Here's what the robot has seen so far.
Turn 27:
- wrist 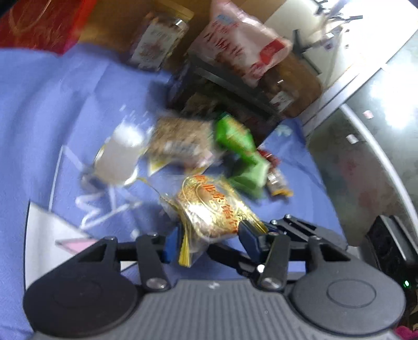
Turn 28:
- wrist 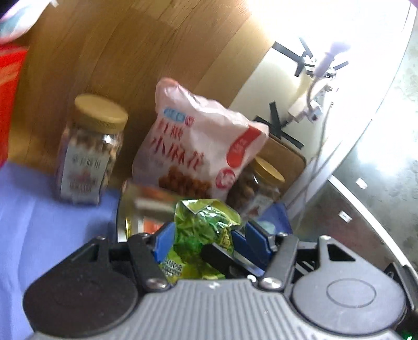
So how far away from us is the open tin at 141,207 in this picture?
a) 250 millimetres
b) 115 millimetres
a
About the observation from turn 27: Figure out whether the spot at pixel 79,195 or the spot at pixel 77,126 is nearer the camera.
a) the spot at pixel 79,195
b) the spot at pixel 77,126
a
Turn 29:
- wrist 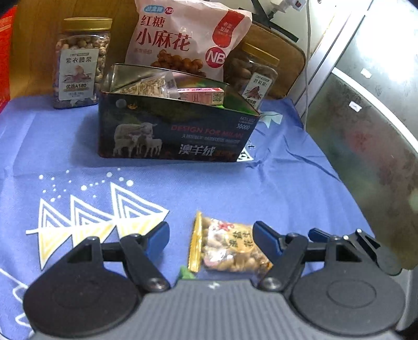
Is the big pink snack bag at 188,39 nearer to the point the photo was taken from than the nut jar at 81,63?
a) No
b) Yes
a
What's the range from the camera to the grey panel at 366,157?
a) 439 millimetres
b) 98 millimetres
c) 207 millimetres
a
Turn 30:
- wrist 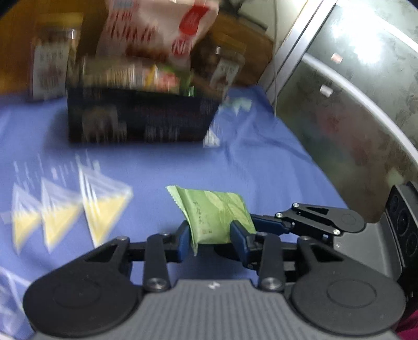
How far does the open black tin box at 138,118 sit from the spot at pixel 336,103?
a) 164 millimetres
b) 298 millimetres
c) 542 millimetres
c
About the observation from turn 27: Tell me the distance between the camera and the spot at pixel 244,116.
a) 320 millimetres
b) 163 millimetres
a
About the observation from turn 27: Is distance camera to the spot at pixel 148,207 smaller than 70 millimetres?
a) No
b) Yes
a
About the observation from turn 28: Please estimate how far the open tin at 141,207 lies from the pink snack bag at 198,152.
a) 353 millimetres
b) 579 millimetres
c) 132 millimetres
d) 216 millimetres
c
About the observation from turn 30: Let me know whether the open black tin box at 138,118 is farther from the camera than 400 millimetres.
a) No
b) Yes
a
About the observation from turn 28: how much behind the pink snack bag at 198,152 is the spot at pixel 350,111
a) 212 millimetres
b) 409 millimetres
a
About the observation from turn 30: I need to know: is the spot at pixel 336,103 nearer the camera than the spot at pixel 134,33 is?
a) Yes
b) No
b
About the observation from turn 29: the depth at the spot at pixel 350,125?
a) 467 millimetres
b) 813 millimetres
a
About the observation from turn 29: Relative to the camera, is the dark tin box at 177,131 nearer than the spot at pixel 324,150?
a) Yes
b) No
a
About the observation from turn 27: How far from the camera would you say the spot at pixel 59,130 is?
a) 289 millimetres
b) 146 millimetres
b
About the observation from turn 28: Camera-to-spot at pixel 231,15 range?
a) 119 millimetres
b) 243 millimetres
b
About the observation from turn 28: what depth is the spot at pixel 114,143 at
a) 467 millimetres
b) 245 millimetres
b
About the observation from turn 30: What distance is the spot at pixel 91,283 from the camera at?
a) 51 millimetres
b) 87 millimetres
a
